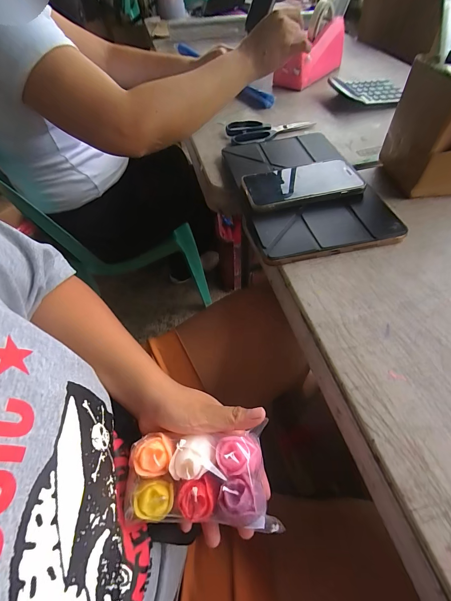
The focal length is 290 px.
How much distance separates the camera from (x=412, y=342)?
0.279m

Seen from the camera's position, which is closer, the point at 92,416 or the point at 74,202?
the point at 92,416

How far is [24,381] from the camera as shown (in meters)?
0.187

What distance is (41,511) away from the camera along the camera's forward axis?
16.9cm

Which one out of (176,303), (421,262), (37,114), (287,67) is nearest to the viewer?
(421,262)

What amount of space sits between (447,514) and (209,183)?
0.457 metres

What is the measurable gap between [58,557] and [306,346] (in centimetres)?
24.7

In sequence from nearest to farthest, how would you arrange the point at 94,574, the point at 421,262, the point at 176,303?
the point at 94,574 → the point at 421,262 → the point at 176,303

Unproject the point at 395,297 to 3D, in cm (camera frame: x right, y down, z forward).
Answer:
(18.4, -0.4, 31.2)

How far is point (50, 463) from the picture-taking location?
18.2cm

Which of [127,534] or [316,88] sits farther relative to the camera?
[316,88]

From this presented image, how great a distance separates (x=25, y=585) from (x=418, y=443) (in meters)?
0.270

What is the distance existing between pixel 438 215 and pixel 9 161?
2.437 ft

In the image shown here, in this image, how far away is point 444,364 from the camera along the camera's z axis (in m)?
0.263

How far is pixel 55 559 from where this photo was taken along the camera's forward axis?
0.165 metres

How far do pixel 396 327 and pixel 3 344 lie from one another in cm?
33.0

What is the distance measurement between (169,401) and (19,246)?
0.696 ft

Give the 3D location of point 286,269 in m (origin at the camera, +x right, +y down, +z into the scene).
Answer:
(0.072, -0.037, 0.341)

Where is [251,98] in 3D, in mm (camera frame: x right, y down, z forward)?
(55, -423, 601)

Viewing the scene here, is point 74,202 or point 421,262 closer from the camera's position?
point 421,262

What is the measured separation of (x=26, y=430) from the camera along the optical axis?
0.579ft

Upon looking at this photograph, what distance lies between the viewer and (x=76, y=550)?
0.177m

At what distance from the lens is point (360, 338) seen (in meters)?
0.282
